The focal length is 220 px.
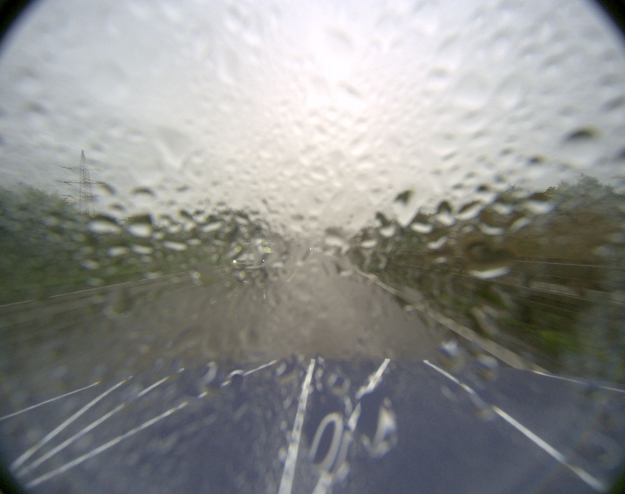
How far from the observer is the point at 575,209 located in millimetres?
25605

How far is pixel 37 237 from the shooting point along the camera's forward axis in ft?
47.2

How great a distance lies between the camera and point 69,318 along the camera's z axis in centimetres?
572

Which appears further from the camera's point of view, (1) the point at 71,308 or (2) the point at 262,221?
(2) the point at 262,221

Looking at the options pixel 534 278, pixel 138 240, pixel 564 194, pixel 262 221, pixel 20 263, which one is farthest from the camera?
pixel 262 221

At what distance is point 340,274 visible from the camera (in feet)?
40.7

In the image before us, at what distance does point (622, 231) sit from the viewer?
66.5 ft

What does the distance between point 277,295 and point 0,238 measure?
61.3 feet

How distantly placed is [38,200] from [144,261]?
8353 mm

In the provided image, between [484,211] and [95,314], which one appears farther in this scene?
[484,211]

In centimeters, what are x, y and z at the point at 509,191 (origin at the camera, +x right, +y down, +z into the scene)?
(3327, -985, 3735)

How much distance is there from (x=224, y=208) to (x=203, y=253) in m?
26.6

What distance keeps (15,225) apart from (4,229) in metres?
0.79

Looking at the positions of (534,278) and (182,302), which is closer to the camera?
(534,278)

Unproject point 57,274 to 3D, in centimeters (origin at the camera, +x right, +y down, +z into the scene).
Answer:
(-1636, 158, 1400)

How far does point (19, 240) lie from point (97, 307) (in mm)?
13991

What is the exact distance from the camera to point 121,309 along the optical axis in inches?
257

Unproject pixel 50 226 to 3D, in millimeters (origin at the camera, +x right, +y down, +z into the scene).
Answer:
(-17659, -1531, 14698)

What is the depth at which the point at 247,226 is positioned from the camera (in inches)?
2473

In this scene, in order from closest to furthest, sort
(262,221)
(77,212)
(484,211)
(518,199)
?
(77,212), (518,199), (484,211), (262,221)

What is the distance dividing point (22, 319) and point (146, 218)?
2388 centimetres

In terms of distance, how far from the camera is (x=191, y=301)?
275 inches

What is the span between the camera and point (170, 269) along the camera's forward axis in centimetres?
2022
